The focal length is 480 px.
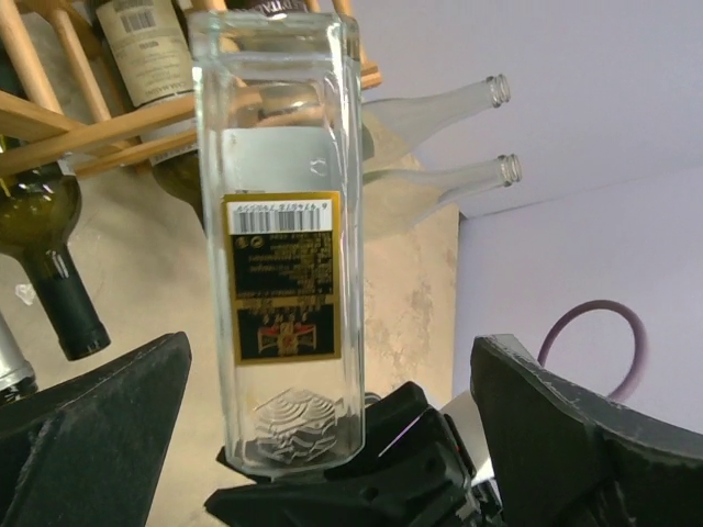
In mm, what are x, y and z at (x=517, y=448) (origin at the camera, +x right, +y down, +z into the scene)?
(38, 42, 107)

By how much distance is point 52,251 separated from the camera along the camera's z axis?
12.10 inches

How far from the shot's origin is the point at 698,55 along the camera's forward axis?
0.704 metres

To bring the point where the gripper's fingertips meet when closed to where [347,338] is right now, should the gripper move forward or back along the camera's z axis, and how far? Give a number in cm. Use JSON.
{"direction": "forward", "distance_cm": 5.6}

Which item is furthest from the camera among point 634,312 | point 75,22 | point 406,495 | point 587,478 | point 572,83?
point 634,312

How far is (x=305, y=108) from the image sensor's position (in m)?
0.178

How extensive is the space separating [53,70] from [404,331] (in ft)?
2.048

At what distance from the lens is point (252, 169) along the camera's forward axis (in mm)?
180

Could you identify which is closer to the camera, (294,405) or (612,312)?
(294,405)

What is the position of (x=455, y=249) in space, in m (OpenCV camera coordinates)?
(0.235, -0.031, 1.075)

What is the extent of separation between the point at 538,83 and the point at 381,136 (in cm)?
39.2

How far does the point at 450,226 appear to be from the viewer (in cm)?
107.1

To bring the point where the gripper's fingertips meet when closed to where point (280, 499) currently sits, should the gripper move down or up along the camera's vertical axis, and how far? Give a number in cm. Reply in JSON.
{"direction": "down", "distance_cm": 9.2}

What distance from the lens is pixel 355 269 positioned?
199mm

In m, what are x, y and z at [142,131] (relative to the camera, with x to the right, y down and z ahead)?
(-0.119, -0.075, 0.269)

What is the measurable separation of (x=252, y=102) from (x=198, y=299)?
1.197 feet

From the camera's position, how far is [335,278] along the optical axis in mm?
194

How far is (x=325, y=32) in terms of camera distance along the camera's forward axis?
0.176m

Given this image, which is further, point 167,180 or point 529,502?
point 167,180

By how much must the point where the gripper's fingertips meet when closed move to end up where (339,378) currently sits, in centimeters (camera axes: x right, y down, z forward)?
(0.2, 2.5, 6.1)

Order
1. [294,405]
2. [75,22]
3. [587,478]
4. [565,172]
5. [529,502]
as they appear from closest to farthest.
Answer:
1. [587,478]
2. [529,502]
3. [294,405]
4. [75,22]
5. [565,172]

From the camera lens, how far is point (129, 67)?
1.235 feet

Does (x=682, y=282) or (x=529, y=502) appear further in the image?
(x=682, y=282)

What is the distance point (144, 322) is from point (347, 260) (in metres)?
0.327

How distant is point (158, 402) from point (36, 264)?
23.9 centimetres

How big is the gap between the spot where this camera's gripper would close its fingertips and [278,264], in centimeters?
5.3

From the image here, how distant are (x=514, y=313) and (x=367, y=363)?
419mm
